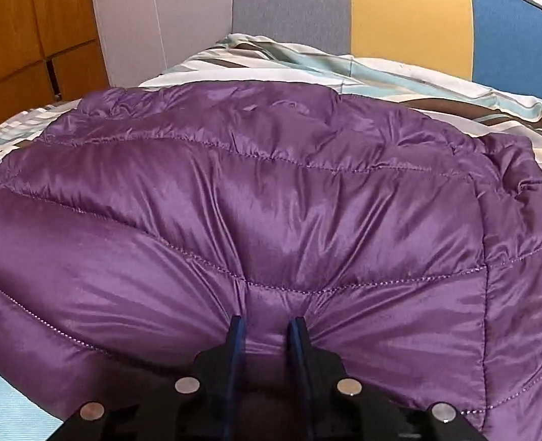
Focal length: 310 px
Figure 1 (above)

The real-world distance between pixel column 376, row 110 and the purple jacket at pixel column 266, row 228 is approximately 6.4 inches.
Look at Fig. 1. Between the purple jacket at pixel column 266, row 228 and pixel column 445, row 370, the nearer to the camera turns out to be pixel column 445, row 370.
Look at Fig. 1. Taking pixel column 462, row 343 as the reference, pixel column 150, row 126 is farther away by 3.1 inches.
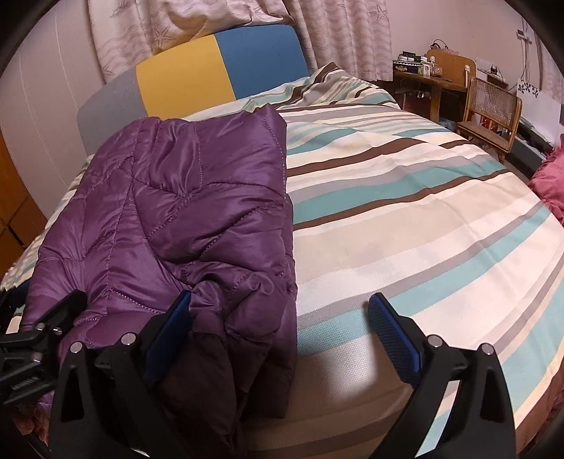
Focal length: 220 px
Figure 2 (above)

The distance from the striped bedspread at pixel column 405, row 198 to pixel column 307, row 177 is 4.0 inches.
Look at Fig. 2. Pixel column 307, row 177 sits 8.6 inches from the camera.
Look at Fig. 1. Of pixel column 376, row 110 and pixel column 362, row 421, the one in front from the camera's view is pixel column 362, row 421.
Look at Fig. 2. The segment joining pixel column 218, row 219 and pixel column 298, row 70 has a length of 40.7 inches.
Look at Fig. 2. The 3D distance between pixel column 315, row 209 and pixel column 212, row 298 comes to 4.5 inches.
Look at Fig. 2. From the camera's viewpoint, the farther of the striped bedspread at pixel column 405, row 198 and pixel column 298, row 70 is pixel column 298, row 70.
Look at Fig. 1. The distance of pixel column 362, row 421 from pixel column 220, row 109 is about 7.1 inches.
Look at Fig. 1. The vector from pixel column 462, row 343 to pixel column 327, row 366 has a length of 2.3 inches.
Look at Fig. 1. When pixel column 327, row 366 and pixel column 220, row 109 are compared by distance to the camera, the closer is pixel column 327, row 366.
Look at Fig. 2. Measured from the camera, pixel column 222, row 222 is 4.8 inches away.
